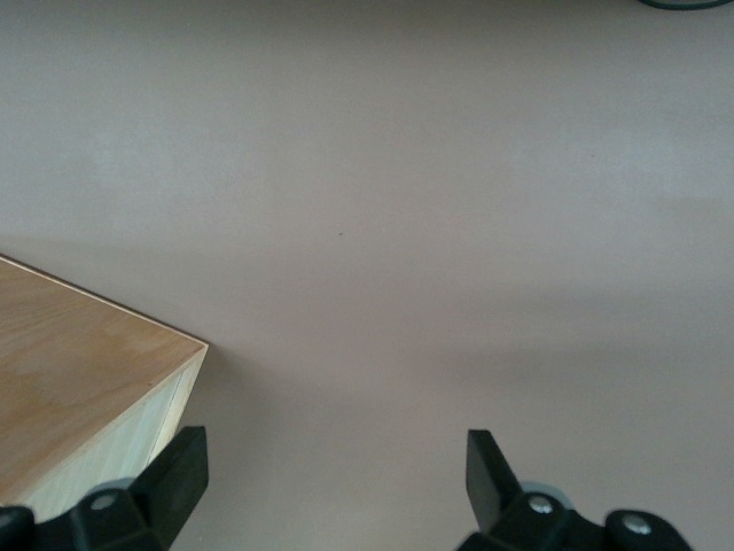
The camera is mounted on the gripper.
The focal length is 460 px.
the point at (595, 179) distance to camera = 0.563 m
the point at (537, 483) camera depth = 0.661 m
the point at (143, 458) vs the point at (259, 527) nearer = the point at (143, 458)
dist the point at (143, 458) to the point at (537, 483) = 0.529 m
